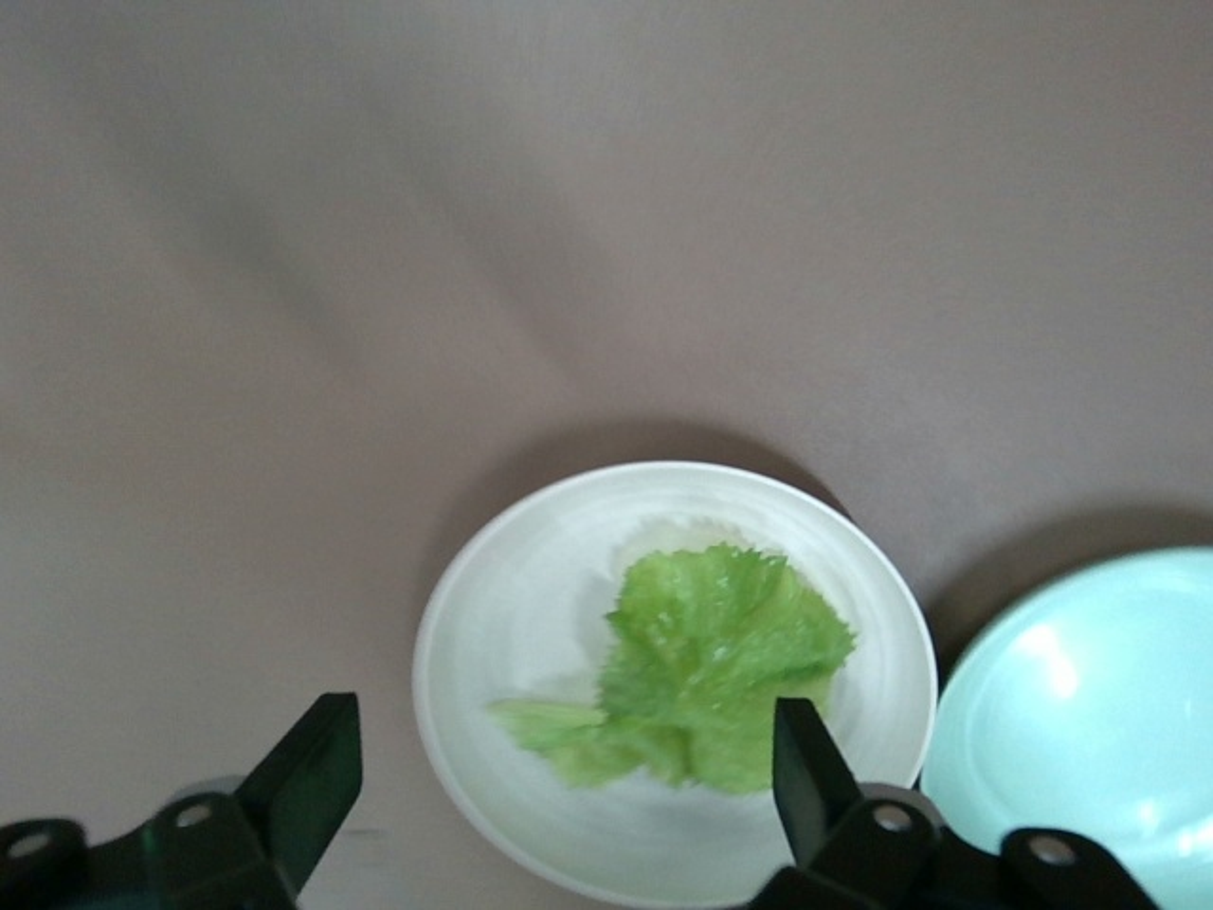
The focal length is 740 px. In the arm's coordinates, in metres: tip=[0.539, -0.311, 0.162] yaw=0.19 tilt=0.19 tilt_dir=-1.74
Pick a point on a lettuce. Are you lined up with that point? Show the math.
Lettuce: at (723, 634)
Where the gripper would land: (612, 510)
Offset right in the image: about 0.047 m
Offset up in the image: about -0.052 m
Image right, in the arm's axes = (cos(yaw), sin(yaw)) = (cos(0.19), sin(0.19)) = (0.982, 0.189)
Image up, in the arm's axes = (-sin(yaw), cos(yaw)) = (-0.189, 0.982)
Move = offset right * image right + offset up * image up = 0.047 * (0.982, 0.189) + (-0.052) * (-0.189, 0.982) = (0.056, -0.042) m
Goal = tip + move = (0.539, -0.311) + (0.056, -0.042) = (0.595, -0.353) m
Length of the move = sqrt(0.056^2 + (-0.042)^2) = 0.070 m
Lined up (within 0.02 m)? 0.070 >= 0.02, so no
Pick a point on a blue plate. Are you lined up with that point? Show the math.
Blue plate: at (1075, 711)
Where the gripper would land: (612, 510)
Offset right in the image: about 0.206 m
Offset up in the image: about -0.094 m
Image right, in the arm's axes = (cos(yaw), sin(yaw)) = (cos(0.19), sin(0.19)) = (0.982, 0.189)
Image up, in the arm's axes = (-sin(yaw), cos(yaw)) = (-0.189, 0.982)
Move = offset right * image right + offset up * image up = 0.206 * (0.982, 0.189) + (-0.094) * (-0.189, 0.982) = (0.220, -0.053) m
Goal = tip + move = (0.539, -0.311) + (0.220, -0.053) = (0.759, -0.364) m
Length of the move = sqrt(0.220^2 + (-0.053)^2) = 0.226 m
Lined up (within 0.02 m)? 0.226 >= 0.02, so no
